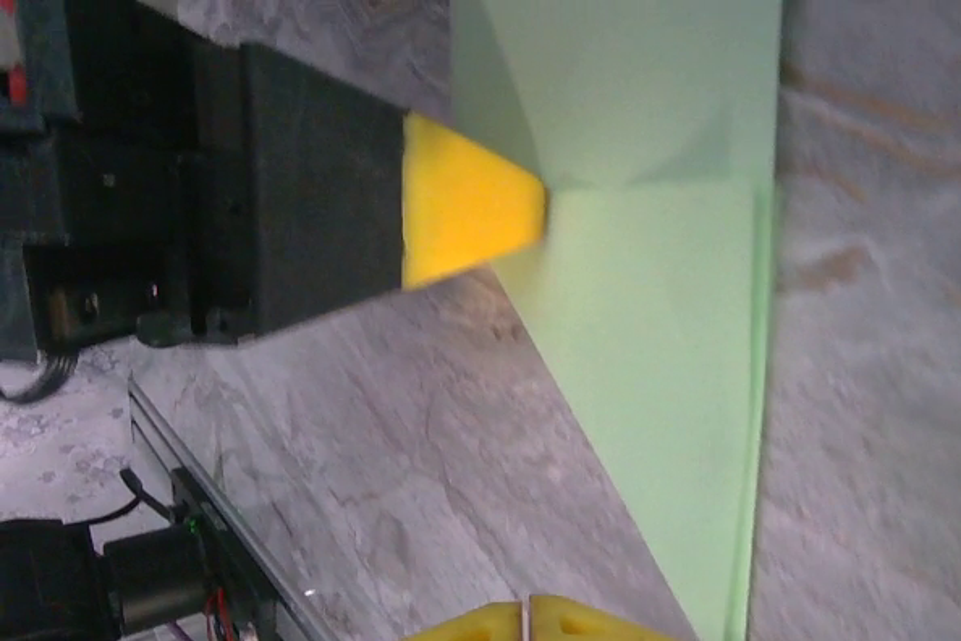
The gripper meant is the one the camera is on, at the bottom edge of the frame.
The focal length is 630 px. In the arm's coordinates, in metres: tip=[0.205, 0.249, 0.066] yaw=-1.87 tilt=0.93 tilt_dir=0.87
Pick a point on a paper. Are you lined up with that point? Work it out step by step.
Paper: pixel (638, 106)
Going straight down, the gripper lands at: (728, 541)
Error right in the image ≈ -0.020 m
Error up in the image ≈ 0.088 m
Image right, in the arm's axes = (cos(yaw), sin(yaw)) = (cos(-1.87), sin(-1.87)) = (-0.295, -0.956)
Image up, in the arm's axes = (-sin(yaw), cos(yaw)) = (0.956, -0.295)
Move = error right · image right + error up · image up = -0.020 · (-0.295, -0.956) + 0.088 · (0.956, -0.295) = (0.090, -0.007) m
Target = tip + move = (0.205, 0.249) + (0.090, -0.007) = (0.295, 0.242) m
Length of the move = √(0.090² + (-0.007)²) = 0.090 m
Lined up (within 0.02 m)? 0.090 ≥ 0.02, so no
